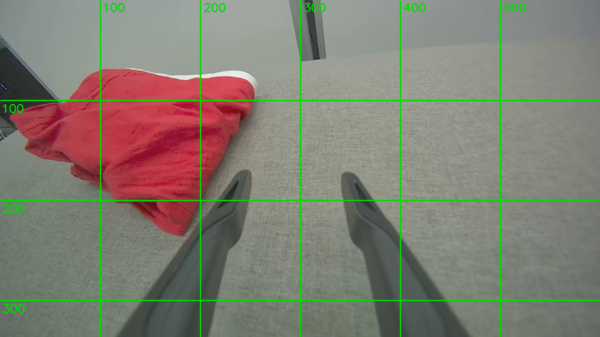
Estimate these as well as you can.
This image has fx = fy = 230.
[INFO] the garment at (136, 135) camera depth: 153 millimeters
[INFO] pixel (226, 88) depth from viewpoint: 211 millimeters
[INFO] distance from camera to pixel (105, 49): 677 millimeters
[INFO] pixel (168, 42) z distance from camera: 637 millimeters
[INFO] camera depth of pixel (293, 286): 112 millimeters
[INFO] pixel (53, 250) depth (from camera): 160 millimeters
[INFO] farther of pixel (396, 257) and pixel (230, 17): Pixel (230, 17)
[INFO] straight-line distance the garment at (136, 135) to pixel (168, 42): 640 millimeters
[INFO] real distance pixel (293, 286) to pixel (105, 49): 919 millimeters
